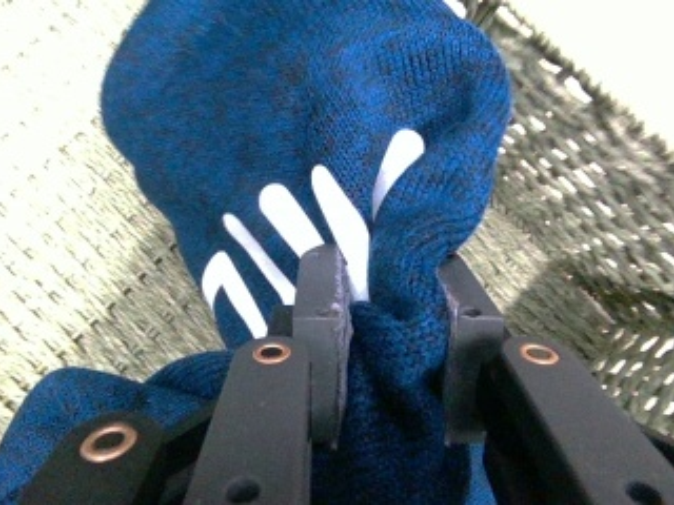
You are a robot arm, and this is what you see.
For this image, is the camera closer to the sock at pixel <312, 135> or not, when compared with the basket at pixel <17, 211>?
Yes.
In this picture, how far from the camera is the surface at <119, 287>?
About 22.3 cm from the camera.
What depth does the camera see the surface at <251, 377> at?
6.8 cm, roughly.
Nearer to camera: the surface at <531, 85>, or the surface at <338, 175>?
The surface at <338, 175> sits closer.
